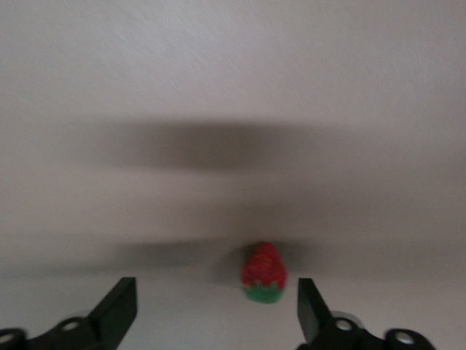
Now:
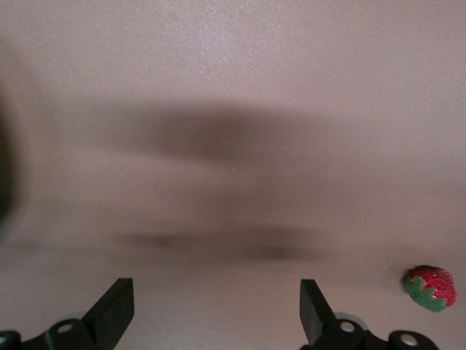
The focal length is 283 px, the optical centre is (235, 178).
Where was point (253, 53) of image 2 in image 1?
out of view
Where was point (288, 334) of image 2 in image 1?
[154, 304]
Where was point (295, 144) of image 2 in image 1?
[95, 65]
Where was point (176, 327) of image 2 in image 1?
[14, 306]
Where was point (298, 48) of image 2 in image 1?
out of view
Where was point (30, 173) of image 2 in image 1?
out of view
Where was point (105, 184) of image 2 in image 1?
out of view
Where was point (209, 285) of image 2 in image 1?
[39, 250]
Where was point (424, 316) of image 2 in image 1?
[311, 269]
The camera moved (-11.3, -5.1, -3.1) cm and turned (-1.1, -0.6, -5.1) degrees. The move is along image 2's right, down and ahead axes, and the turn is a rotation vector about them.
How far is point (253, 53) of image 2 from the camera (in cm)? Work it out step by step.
Same point in image 1: out of view, so can't triangulate
Depth ≈ 17.1 cm
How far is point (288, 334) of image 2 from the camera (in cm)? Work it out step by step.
Same point in image 1: (154, 304)
Lens distortion: small
With the camera's turn undone = (154, 304) rotated by (1.1, 0.6, 5.1) degrees = (147, 290)
Disparity in x = 147 - 288 = -141 px
Pixels from centre = 147 - 235 = -88 px
Depth = (focal length × move right - pixels from centre × move ahead) / disparity = (283 × (-11.3) - (-88) × (-3.1)) / (-141) = (-3197.9 - 272.8) / (-141) = -3470.7 / (-141) = 24.6 cm
